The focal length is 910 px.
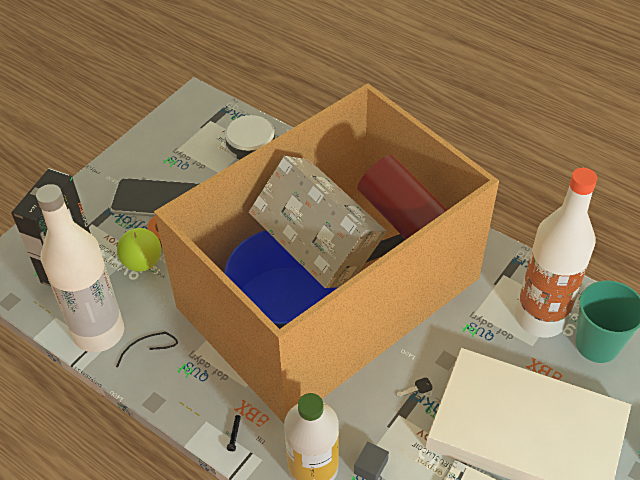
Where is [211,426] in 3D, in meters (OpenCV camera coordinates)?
(-0.148, 0.254, 1.244)

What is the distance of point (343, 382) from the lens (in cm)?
128.5

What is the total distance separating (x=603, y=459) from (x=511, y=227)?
1373mm

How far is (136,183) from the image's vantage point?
151.8cm

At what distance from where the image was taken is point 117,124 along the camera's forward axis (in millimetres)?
2770

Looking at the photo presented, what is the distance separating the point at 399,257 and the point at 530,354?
28.7 centimetres

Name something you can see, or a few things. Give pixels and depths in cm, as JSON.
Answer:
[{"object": "can", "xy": [248, 135], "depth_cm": 154.8}, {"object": "cup", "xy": [608, 314], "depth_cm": 131.1}]

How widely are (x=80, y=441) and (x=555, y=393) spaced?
1263 millimetres

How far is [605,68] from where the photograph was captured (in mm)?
2903

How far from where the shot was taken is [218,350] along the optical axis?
131.1 cm

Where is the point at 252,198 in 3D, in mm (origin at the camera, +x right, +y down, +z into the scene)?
(-97, -60, 1315)

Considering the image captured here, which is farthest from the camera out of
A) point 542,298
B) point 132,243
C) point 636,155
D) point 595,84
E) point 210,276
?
point 595,84

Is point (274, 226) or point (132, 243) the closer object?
point (274, 226)

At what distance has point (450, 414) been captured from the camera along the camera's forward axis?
1.212m

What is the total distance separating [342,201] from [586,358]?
419 millimetres

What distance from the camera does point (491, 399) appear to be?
1.226m

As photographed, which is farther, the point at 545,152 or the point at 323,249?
the point at 545,152

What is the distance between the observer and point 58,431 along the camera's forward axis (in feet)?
6.976
